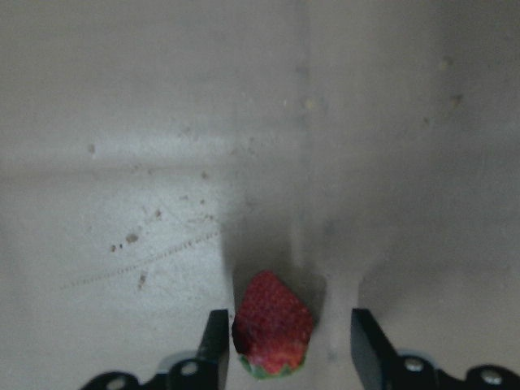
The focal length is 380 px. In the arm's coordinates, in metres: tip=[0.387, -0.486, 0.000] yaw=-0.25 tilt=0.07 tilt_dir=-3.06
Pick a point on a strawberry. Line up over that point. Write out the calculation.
Strawberry: at (271, 328)
Going straight down, the gripper lands at: (289, 332)
Offset right in the picture: about -0.005 m
Offset up in the picture: about 0.013 m
Picture right, in the arm's axes = (cos(yaw), sin(yaw)) = (cos(-0.25), sin(-0.25)) = (0.969, -0.247)
Picture up, in the arm's axes = (-sin(yaw), cos(yaw)) = (0.247, 0.969)
Move = offset right * picture right + offset up * picture up = -0.005 * (0.969, -0.247) + 0.013 * (0.247, 0.969) = (-0.002, 0.014) m
Target = tip + move = (0.387, -0.486) + (-0.002, 0.014) = (0.385, -0.472) m
Distance to move = sqrt((-0.002)^2 + 0.014^2) = 0.014 m
Lined up to begin with (within 0.02 m)? 0.014 < 0.02, so yes
